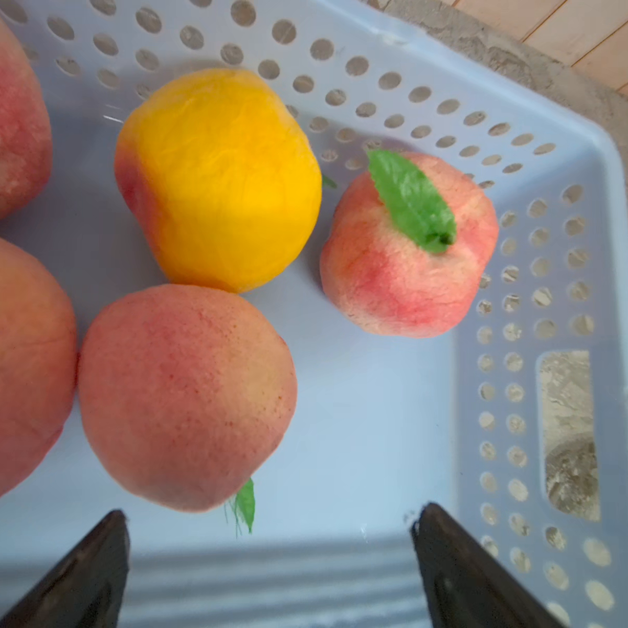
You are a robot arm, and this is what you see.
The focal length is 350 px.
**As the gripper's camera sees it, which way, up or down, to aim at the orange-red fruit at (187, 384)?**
up

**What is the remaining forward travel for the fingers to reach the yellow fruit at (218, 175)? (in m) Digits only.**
0.044

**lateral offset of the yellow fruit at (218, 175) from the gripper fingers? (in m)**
left by 0.016

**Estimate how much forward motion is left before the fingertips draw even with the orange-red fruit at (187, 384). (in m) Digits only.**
0.014

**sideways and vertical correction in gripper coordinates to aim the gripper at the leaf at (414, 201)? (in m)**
right by 0.052, then up by 0.066

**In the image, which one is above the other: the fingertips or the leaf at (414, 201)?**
the leaf at (414, 201)

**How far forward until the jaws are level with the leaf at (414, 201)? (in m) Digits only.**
0.073

